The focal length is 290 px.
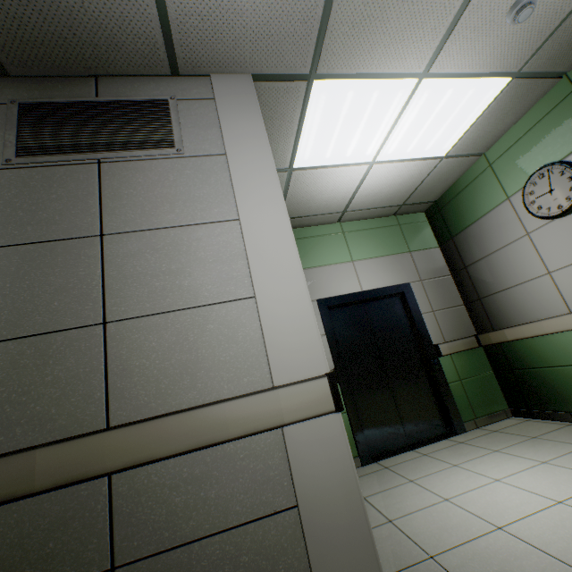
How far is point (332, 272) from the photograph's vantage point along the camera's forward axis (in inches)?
168

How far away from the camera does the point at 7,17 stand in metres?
1.52

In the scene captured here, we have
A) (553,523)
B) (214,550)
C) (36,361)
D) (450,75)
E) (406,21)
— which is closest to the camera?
(214,550)

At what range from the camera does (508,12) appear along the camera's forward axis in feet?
6.82

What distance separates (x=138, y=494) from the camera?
1184mm

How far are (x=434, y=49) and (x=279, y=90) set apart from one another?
1.25 meters

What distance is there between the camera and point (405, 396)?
3.91m

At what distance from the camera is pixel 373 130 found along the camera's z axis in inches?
113

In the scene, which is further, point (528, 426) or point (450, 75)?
point (528, 426)

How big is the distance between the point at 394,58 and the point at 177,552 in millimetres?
3289

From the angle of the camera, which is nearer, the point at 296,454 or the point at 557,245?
the point at 296,454

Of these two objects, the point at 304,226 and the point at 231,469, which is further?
the point at 304,226

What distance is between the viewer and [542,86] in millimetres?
2836

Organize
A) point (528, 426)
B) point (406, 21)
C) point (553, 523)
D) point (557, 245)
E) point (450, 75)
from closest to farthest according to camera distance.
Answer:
point (553, 523), point (406, 21), point (450, 75), point (557, 245), point (528, 426)

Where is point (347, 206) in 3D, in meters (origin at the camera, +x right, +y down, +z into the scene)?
(0.89, -1.16, 4.16)

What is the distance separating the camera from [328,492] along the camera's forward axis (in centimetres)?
127

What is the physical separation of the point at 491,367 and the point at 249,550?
4.27 metres

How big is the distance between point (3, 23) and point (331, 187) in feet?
9.70

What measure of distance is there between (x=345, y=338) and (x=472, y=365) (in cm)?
186

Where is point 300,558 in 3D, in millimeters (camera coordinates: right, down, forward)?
(62, 1136, 1193)

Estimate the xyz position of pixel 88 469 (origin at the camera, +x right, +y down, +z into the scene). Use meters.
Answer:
(-0.79, 0.74, 1.15)

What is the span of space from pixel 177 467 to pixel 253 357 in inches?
22.1

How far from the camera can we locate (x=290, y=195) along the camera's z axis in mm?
3582
